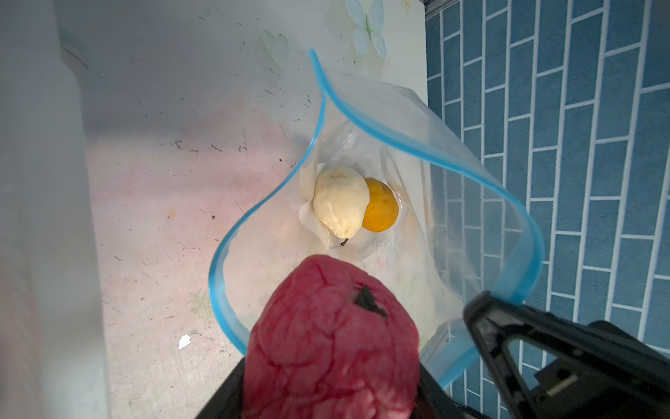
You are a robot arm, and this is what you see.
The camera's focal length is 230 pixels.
Of the spot at (320, 51) and the spot at (182, 392), the camera is closer to the spot at (182, 392).
Of the spot at (456, 132) and the spot at (123, 152), the camera is closer to the spot at (123, 152).
Of the spot at (578, 122) and the spot at (171, 130), the camera is closer to the spot at (171, 130).
Seen from the camera, the spot at (290, 242) lies at a depth of 28.2 centimetres.
Going straight from the spot at (123, 152) to the spot at (182, 392) covers 19.6 centimetres.
